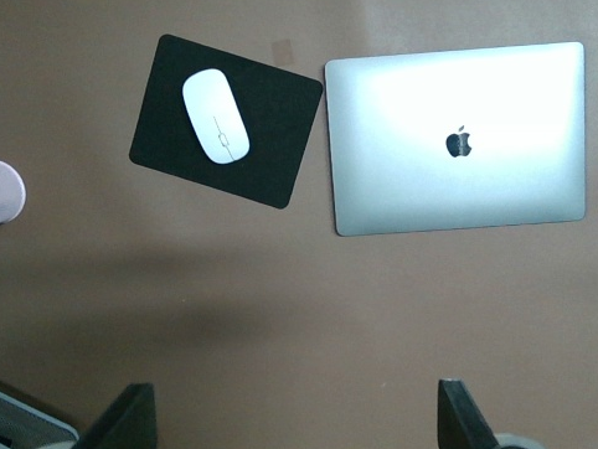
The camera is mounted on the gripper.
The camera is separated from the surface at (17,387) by 26.7in.
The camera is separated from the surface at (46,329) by 26.0in.
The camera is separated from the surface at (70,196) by 24.8in.
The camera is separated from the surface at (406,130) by 22.3in.
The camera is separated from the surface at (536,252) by 22.8in.
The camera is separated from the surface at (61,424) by 25.2in.
